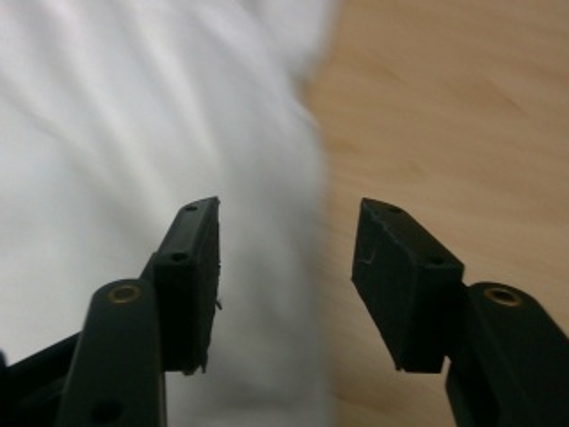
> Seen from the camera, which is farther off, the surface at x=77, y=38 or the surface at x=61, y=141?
the surface at x=77, y=38
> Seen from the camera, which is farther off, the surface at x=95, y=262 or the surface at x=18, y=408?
the surface at x=95, y=262
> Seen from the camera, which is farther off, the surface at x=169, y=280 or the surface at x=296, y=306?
the surface at x=296, y=306
